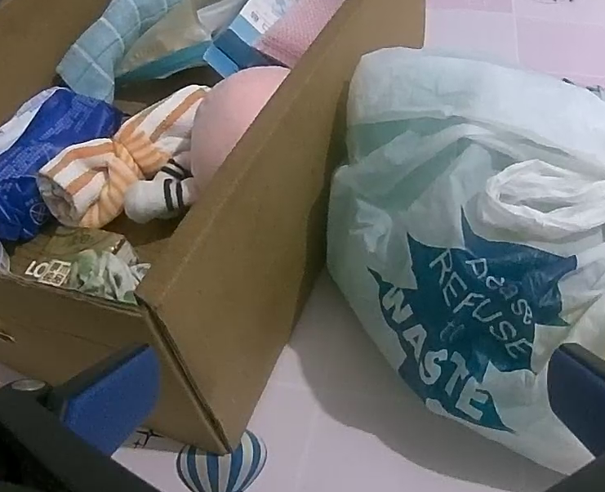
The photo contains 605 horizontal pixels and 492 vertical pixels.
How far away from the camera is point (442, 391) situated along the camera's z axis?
0.763ft

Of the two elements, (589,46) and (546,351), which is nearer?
(546,351)

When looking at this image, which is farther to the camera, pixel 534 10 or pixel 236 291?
pixel 534 10

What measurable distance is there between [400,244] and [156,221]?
0.18m

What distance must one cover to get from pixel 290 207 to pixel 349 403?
9.5 centimetres

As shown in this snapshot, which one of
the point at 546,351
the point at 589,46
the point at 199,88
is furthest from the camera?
the point at 589,46

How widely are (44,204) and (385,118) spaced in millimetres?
235

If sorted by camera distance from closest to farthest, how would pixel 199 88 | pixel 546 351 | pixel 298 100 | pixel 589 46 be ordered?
pixel 546 351 < pixel 298 100 < pixel 199 88 < pixel 589 46

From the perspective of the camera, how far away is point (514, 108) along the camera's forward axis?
23.7 cm

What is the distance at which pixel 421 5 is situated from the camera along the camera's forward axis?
0.44 m

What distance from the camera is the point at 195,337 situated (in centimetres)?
21.7

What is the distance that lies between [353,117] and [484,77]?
0.219 ft

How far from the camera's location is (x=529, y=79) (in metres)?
0.25

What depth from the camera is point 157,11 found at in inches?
18.96

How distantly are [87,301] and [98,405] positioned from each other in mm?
103

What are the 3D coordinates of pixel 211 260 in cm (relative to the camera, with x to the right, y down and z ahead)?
(-3.3, 0.5, 21.8)

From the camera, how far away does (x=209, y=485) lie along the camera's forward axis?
26.0 centimetres

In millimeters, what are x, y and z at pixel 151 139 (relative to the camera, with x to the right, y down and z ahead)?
(-97, -67, 382)

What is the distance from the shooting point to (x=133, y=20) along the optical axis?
0.47m

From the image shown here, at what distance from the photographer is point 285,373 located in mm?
299

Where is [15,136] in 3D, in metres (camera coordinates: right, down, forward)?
(-0.202, -0.075, 0.396)

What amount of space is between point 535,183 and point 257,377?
0.492 ft

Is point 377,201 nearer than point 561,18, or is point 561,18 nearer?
point 377,201
